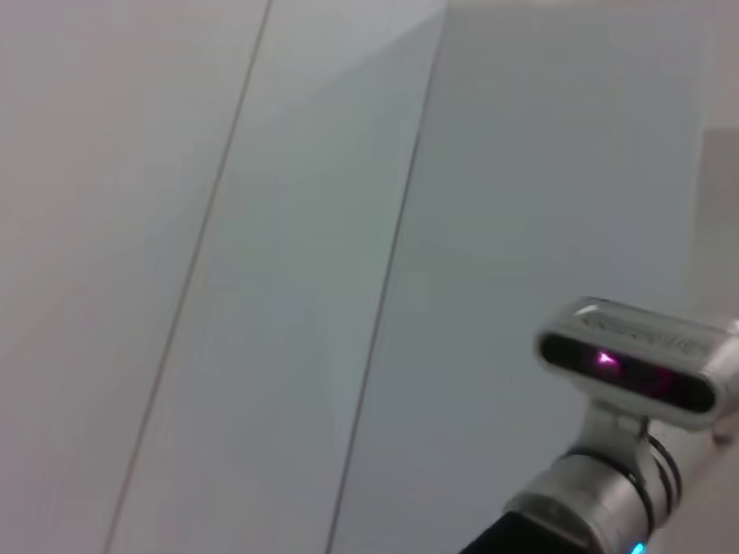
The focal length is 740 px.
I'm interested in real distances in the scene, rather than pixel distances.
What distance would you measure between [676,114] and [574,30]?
0.630ft

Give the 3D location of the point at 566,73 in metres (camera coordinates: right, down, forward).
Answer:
(0.267, -0.278, 1.013)

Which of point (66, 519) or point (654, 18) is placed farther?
point (654, 18)

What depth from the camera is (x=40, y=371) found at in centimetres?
52.6

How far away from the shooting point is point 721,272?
1722 millimetres

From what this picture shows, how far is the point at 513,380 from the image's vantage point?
2.880ft

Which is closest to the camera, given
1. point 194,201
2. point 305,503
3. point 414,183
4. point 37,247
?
point 37,247

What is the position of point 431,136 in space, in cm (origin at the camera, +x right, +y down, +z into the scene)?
(8.6, -19.6, 103.1)

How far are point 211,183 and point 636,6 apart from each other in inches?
26.77

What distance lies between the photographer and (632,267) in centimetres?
89.0

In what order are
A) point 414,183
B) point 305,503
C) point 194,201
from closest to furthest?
point 194,201
point 305,503
point 414,183

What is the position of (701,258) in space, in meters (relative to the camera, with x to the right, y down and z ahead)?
(0.779, -0.043, 1.750)

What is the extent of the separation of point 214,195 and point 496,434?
16.97 inches

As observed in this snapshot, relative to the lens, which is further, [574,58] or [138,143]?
[574,58]

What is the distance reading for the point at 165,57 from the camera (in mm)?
618

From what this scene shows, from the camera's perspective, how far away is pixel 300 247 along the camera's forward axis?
0.80 metres

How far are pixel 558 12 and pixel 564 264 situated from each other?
0.39 meters

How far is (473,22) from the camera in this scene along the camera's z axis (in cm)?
108.5

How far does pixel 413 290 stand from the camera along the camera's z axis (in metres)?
0.95

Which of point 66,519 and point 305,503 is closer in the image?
point 66,519

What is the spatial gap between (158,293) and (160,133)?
133 millimetres

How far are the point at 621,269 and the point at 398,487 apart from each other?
373mm

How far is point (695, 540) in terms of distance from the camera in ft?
3.36
